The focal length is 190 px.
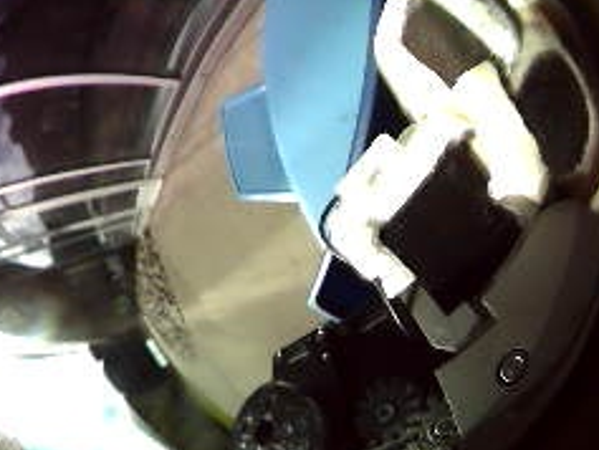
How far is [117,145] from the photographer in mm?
1241

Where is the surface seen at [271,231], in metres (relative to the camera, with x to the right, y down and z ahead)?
(-0.207, 0.051, 1.454)

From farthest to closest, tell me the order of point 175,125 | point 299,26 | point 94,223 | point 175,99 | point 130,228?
point 130,228 → point 94,223 → point 175,125 → point 175,99 → point 299,26

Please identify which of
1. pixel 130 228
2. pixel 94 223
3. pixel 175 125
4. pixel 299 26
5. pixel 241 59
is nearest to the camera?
pixel 299 26

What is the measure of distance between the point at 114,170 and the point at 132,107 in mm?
937

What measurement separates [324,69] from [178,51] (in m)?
1.592

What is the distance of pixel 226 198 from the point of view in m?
1.597

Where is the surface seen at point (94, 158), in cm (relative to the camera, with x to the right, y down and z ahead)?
(-202.1, -58.2, 113.6)

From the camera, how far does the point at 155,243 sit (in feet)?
10.610

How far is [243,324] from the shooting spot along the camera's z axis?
2.229 meters

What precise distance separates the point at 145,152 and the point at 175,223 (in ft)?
3.597

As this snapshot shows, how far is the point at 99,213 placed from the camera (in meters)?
1.909

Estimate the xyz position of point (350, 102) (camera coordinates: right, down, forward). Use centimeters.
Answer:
(7.9, -16.9, 23.6)

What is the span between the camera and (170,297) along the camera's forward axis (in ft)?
11.728

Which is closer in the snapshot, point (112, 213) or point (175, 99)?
point (175, 99)

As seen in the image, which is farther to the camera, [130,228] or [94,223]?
[130,228]

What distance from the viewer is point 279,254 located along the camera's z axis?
149.7cm

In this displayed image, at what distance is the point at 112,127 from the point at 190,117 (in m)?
0.784

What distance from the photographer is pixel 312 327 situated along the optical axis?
1622mm

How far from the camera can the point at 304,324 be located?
1.659 m

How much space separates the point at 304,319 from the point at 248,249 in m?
0.792

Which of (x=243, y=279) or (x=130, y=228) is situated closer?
(x=243, y=279)

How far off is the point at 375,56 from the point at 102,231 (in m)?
4.137
